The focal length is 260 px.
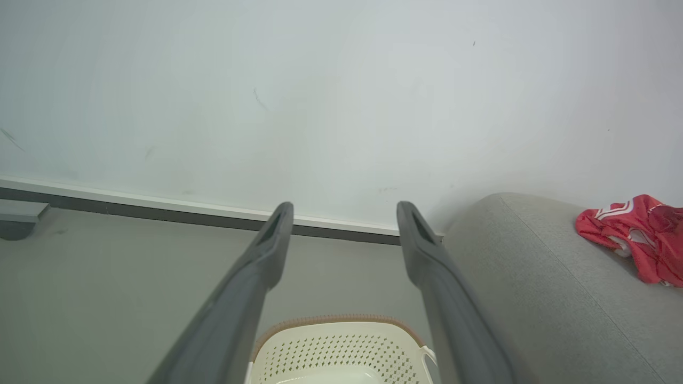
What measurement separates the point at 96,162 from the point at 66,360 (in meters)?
0.36

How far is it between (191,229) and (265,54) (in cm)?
44.9

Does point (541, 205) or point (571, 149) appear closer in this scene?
point (541, 205)

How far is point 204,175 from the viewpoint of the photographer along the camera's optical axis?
586 mm

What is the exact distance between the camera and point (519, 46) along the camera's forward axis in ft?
1.74

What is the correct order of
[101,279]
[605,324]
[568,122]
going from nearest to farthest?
[605,324] → [101,279] → [568,122]

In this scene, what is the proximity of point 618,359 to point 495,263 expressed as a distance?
0.758 feet

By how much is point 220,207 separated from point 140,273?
208mm

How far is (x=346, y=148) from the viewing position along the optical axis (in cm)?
60.5

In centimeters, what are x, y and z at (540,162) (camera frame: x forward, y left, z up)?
(73.6, -57.4, 6.1)

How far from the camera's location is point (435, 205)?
768 millimetres

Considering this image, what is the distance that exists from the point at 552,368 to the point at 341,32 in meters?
0.67

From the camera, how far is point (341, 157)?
2.031ft

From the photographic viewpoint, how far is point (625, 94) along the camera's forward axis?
2.110 ft

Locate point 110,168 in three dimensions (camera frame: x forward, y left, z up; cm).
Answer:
(53.7, 48.3, 3.2)

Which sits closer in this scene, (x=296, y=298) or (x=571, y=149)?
(x=296, y=298)

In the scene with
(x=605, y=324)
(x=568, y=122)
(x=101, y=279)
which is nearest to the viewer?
(x=605, y=324)

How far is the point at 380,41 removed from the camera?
48.3 cm

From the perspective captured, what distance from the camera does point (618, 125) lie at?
69.8 centimetres

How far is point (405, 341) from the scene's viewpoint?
44.9cm

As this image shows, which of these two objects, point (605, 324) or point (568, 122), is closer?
point (605, 324)

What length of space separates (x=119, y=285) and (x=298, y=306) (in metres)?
0.35

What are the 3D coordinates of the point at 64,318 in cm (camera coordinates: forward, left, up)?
(41.1, 46.3, -22.6)
